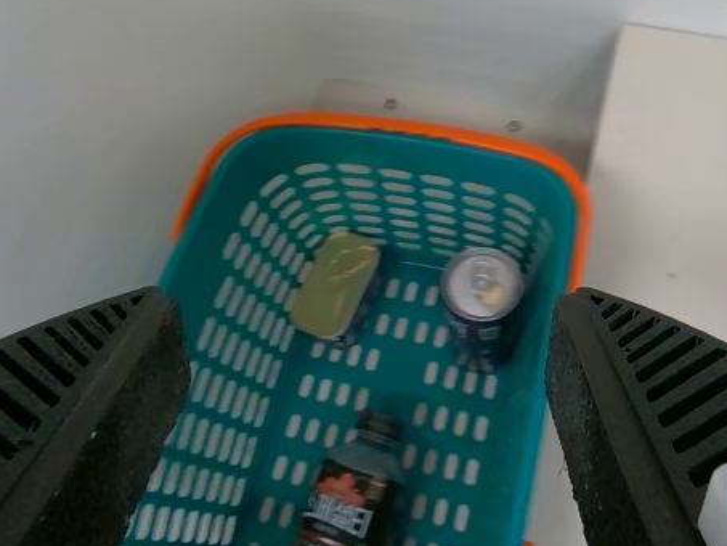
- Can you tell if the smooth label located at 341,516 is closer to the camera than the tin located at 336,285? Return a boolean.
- true
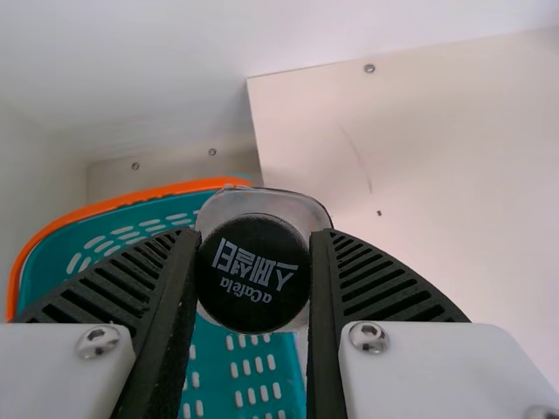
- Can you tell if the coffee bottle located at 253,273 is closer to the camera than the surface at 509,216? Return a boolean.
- true
